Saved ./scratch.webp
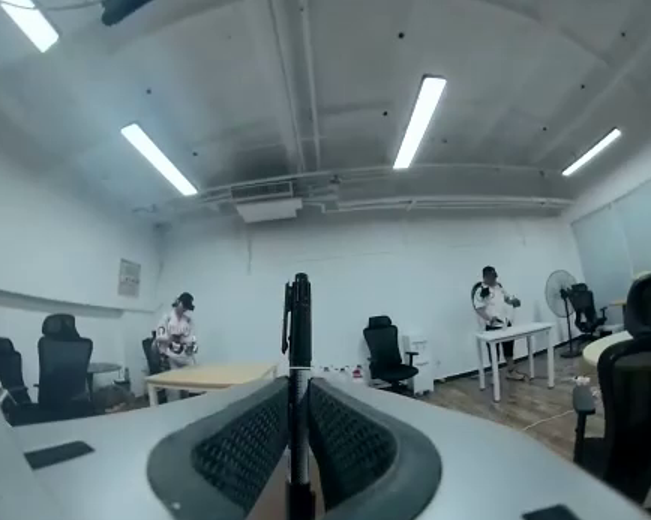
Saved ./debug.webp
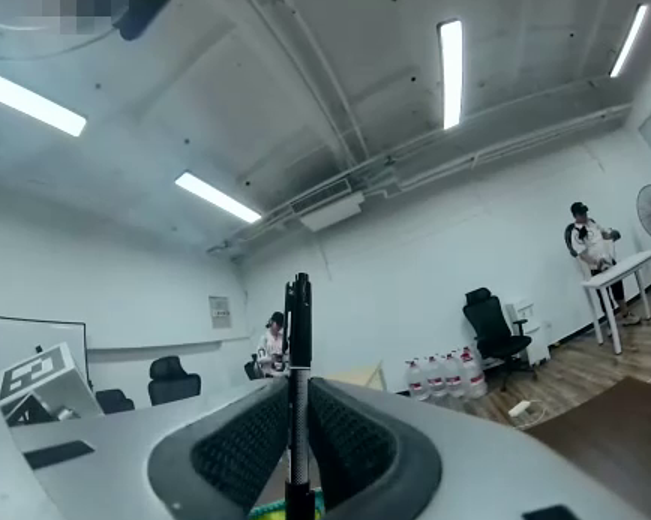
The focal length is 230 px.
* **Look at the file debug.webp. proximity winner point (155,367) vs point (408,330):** point (155,367)
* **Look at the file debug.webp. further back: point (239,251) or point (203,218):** point (239,251)
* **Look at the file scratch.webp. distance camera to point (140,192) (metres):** 2.99
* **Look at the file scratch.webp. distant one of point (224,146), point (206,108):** point (224,146)
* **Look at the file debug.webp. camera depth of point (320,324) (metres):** 3.56
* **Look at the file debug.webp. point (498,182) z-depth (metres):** 2.96
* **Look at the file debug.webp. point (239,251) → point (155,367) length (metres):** 3.04
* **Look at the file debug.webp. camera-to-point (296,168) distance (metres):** 3.18
